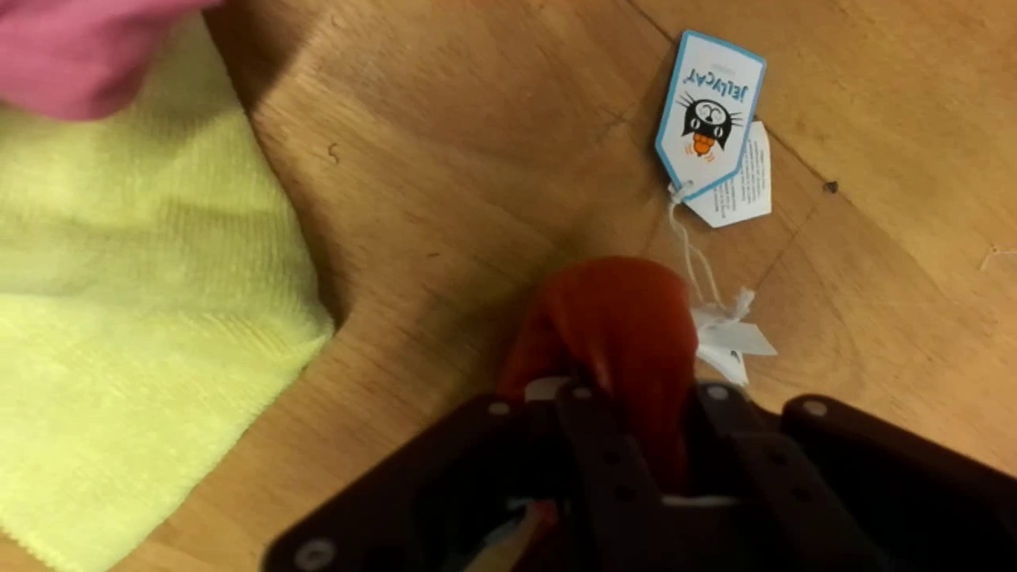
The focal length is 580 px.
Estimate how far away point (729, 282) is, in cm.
21.3
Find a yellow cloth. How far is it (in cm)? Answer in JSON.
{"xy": [160, 358], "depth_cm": 16.7}
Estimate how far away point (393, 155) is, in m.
0.178
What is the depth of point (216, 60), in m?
0.155
